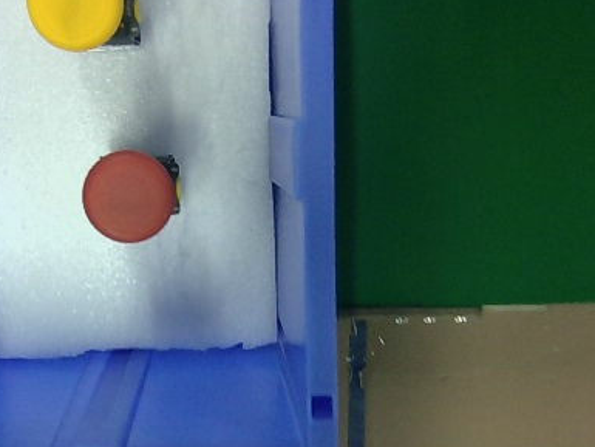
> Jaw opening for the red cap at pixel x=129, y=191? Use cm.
Approximately 3.8 cm.
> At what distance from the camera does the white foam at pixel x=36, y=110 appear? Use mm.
Approximately 372 mm.
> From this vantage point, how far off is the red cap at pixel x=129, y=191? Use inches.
Approximately 11.9 in.
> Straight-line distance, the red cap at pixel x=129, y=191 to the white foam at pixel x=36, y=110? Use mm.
Approximately 100 mm.
